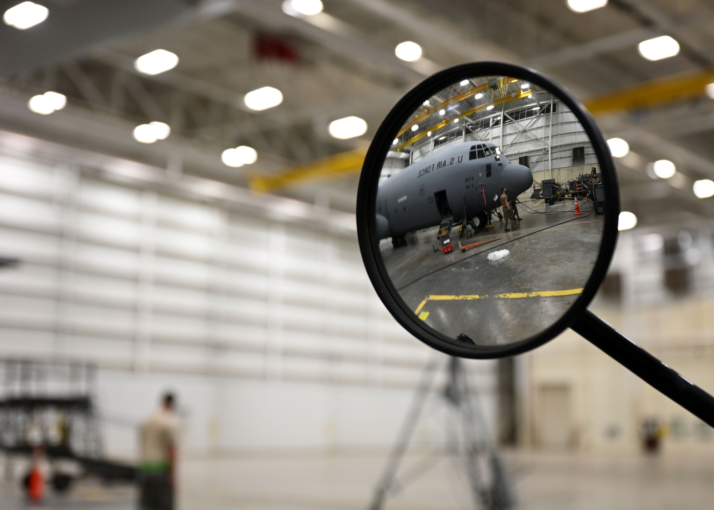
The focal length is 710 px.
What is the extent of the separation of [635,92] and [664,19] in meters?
2.46

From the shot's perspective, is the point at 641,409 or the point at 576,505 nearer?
the point at 576,505

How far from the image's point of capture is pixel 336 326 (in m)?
31.7

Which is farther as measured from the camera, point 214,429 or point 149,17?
point 214,429

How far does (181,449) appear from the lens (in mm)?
25438

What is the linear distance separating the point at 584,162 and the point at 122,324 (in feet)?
80.3

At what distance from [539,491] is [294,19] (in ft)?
37.3

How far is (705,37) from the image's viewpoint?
18938 mm

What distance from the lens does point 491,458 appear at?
40.0 ft

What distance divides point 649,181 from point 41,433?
25.2 metres

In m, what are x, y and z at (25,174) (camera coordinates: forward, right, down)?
(22.09, -10.29, -2.50)

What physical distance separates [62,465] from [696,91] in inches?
785

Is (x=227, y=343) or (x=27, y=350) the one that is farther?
(x=227, y=343)

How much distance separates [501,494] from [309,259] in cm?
2019

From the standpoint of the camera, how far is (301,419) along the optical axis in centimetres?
2995

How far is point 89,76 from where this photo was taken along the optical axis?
22.3m

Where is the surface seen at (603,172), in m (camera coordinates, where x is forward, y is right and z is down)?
(1.17, 0.41, -0.14)

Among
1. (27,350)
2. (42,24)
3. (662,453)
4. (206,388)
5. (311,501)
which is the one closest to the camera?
(42,24)

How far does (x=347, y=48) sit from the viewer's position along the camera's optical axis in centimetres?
1659

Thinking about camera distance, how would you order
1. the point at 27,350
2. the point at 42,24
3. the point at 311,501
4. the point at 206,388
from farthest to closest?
the point at 206,388 > the point at 27,350 > the point at 311,501 > the point at 42,24

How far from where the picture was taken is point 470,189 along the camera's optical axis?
1282 millimetres

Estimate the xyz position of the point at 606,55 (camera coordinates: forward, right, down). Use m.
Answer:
(20.30, 7.12, -5.70)

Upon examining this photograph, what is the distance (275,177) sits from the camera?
2584 cm
